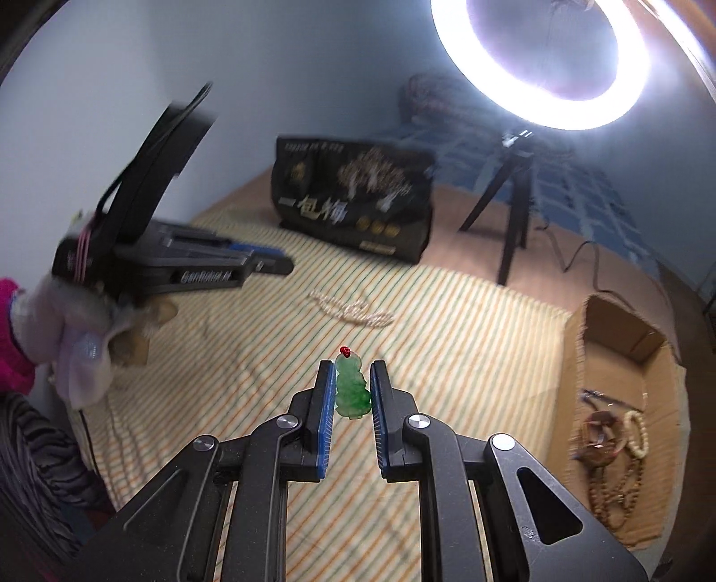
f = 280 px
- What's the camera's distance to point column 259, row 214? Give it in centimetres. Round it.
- About 46 cm from the camera.
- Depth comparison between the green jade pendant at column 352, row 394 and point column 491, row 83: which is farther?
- Point column 491, row 83 is more distant.
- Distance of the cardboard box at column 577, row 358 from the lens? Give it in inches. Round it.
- Its depth is about 7 in.
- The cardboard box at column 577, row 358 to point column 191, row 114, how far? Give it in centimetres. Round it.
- Around 33 cm, point to point.
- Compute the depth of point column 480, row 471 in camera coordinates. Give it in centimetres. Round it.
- Around 6 cm.
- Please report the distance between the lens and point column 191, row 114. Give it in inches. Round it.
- Somewhere near 4 in.
